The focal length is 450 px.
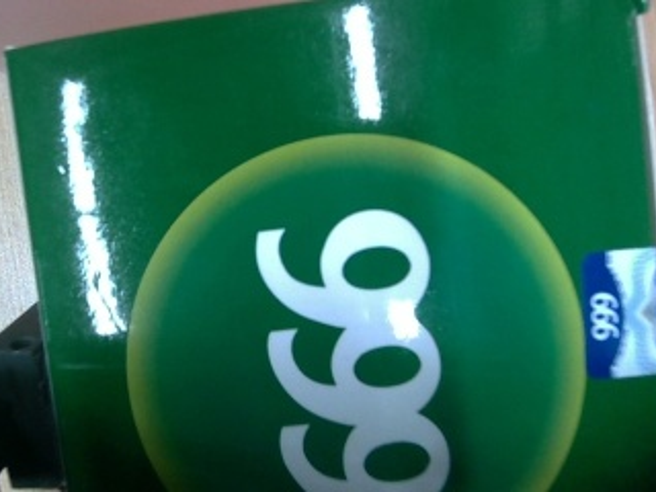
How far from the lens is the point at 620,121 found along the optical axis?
5.1 cm

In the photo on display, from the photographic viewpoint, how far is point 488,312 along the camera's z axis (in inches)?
2.01

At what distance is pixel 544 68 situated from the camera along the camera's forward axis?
0.049m

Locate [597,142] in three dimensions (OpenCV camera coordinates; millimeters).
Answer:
(29, -11, 51)

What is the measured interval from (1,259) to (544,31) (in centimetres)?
14.7

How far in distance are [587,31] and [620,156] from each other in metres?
0.014

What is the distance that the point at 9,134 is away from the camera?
0.125m

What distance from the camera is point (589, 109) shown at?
0.050 metres

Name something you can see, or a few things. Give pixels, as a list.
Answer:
- small blue sticker [626,312]
- green box [347,255]

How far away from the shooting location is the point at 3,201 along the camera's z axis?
125 millimetres

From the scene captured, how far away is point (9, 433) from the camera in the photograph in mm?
62

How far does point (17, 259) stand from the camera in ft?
0.416

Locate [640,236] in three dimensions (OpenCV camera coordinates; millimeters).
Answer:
(34, -1, 51)
